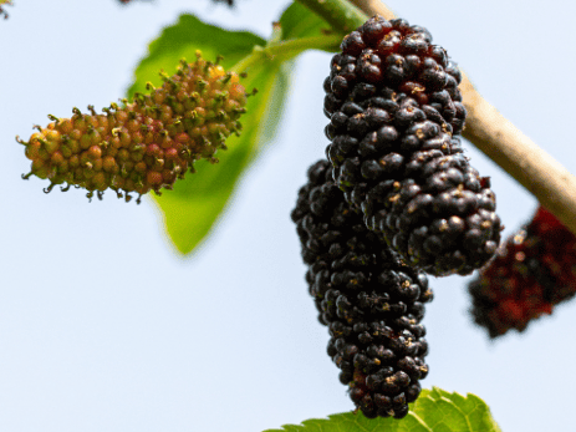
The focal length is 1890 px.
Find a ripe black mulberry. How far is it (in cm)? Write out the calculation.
Pixel: (408, 148)
Edge pixels: (363, 24), (454, 272)
Size in pixels = √((454 - 363)² + (272 - 24)²) = 264 px
Actual size ≈ 2.4 cm
Depth = focal length × actual size / size in pixels = 1890 × 2.4 / 264 = 17.2 cm
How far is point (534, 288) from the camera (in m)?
0.23
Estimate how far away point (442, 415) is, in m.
0.20
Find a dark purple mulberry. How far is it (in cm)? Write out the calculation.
Pixel: (363, 300)
Edge pixels: (312, 164), (403, 413)
Size in pixels = √((403 - 312)² + (413 - 164)²) = 265 px
Actual size ≈ 2.6 cm
Depth = focal length × actual size / size in pixels = 1890 × 2.6 / 265 = 18.5 cm
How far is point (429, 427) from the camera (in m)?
0.20
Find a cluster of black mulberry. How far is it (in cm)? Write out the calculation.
Pixel: (391, 209)
Edge pixels: (375, 415), (402, 21)
Size in pixels = √((402 - 375)² + (415 - 21)²) = 395 px
Actual size ≈ 3.7 cm
Depth = focal length × actual size / size in pixels = 1890 × 3.7 / 395 = 17.7 cm
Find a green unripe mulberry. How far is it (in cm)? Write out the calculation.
Pixel: (141, 135)
Edge pixels: (30, 173), (246, 97)
Size in pixels = √((246 - 30)² + (173 - 97)²) = 229 px
Actual size ≈ 2.1 cm
Depth = focal length × actual size / size in pixels = 1890 × 2.1 / 229 = 17.3 cm
